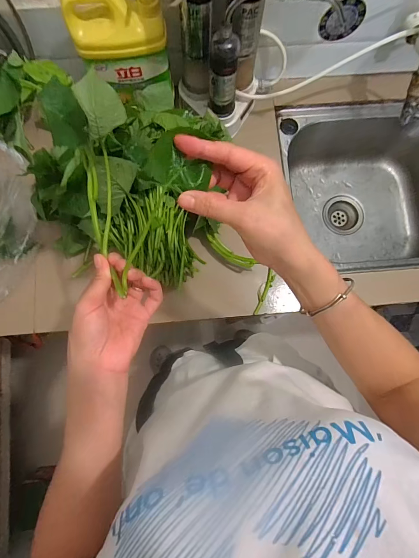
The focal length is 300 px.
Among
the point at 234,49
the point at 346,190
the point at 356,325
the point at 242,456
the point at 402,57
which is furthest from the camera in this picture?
the point at 346,190

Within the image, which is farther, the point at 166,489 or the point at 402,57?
the point at 402,57

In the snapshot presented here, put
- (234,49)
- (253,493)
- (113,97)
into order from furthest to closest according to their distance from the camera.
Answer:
(234,49) > (113,97) > (253,493)

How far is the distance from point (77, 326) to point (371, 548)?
25.9 cm

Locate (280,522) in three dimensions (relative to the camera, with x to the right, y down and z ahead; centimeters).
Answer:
(4.1, 14.0, 17.5)

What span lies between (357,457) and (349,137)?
822 mm

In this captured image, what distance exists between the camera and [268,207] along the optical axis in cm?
25.6

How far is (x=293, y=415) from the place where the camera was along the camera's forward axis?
0.241 meters

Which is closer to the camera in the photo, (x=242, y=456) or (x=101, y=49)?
(x=242, y=456)

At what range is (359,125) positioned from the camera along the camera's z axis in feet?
2.559

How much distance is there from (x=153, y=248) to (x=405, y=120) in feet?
1.710

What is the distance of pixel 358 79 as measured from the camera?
65.8 centimetres

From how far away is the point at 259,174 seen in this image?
0.854 feet

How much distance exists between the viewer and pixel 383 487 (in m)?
0.174

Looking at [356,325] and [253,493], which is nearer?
[253,493]

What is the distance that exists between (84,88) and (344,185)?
29.97 inches

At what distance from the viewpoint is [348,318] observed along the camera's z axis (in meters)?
0.319

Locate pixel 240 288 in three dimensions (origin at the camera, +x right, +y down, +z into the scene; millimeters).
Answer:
(99, 30, 962)

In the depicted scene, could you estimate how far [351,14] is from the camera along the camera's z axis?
0.524 meters

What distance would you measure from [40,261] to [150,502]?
499mm

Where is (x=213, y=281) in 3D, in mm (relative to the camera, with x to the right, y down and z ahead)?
(12, 7, 963)

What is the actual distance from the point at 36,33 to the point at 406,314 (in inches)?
64.53

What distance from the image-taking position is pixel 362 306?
0.310 metres
